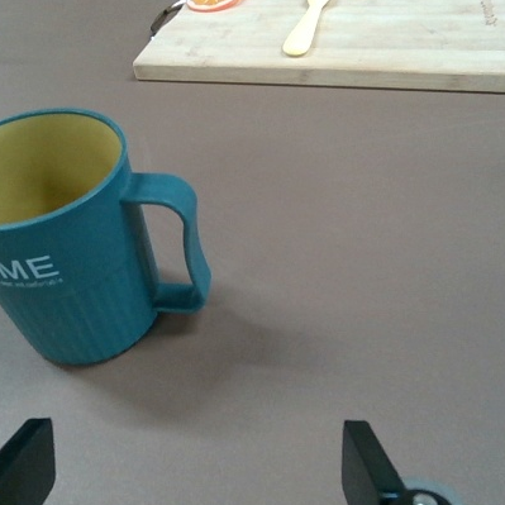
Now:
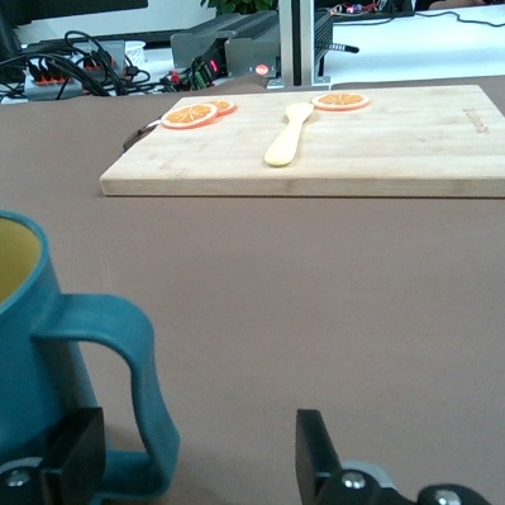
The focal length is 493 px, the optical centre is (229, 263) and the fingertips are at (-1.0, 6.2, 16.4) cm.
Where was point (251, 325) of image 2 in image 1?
[266, 199]
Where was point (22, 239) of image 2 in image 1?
[102, 133]
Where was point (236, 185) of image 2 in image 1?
[256, 73]
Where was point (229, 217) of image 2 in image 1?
[249, 104]
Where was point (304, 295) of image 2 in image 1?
[311, 176]
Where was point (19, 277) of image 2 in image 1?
[104, 161]
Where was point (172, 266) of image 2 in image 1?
[200, 147]
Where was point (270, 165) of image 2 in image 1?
[287, 54]
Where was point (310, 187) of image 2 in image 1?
[323, 78]
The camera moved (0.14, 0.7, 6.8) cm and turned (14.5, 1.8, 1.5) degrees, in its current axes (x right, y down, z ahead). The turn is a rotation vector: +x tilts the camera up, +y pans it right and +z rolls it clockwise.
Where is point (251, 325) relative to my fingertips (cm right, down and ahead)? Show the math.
Match in image 1: (266, 199)
Lens distortion: small
With the camera's turn undone = (266, 199) rotated by (-14.5, -1.8, -1.5) degrees = (250, 324)
Parallax in x = 250 - 251 = -1 px, too small to triangulate
Estimated depth ≈ 25.1 cm
Right of the camera = (x - centre x) * depth / focal length = (251 - 229) * 25.1 / 493 = 1.1 cm
Down from the camera = (y - centre y) * depth / focal length = (325 - 263) * 25.1 / 493 = 3.2 cm
From the fingertips = (right, down, depth) - fingertips = (1.1, 3.2, 25.1) - (-1.0, 6.2, 16.4) = (2.1, -3.0, 8.7) cm
If I closed now, would that point be between the fingertips? no
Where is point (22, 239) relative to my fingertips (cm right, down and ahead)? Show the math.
Match in image 1: (102, 133)
Lens distortion: small
With the camera's turn undone = (102, 133) rotated by (-14.5, -1.8, -1.5) degrees = (88, 264)
Parallax in x = 88 - 22 = 66 px
Pixels from centre = 88 - 229 = -141 px
Depth = (focal length * move right - pixels from centre * move ahead) / parallax = (493 * 0.14 - (-141) * 6.8) / 66 = (69.02 - (-958.8)) / 66 = 1027.82 / 66 = 15.6 cm
Right of the camera = (x - centre x) * depth / focal length = (22 - 229) * 15.6 / 493 = -6.6 cm
Down from the camera = (y - centre y) * depth / focal length = (239 - 263) * 15.6 / 493 = -0.8 cm
From the fingertips = (right, down, depth) - fingertips = (-6.6, -0.8, 15.6) - (-1.0, 6.2, 16.4) = (-5.6, -7.0, -0.8) cm
If I closed now, would that point be between the fingertips? no
